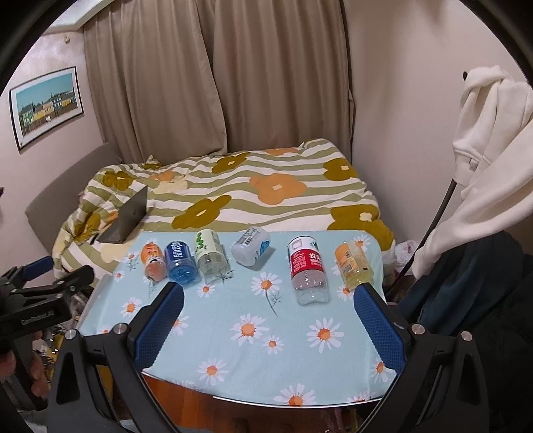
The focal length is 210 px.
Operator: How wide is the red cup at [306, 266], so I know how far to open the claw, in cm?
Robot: About 6.2 centimeters.
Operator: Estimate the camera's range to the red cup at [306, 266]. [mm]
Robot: About 360 millimeters.
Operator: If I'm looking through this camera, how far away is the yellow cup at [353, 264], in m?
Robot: About 0.356 meters.
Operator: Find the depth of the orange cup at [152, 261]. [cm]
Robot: About 41.1 centimeters.
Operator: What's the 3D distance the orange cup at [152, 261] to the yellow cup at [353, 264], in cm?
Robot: About 42.5 centimeters.
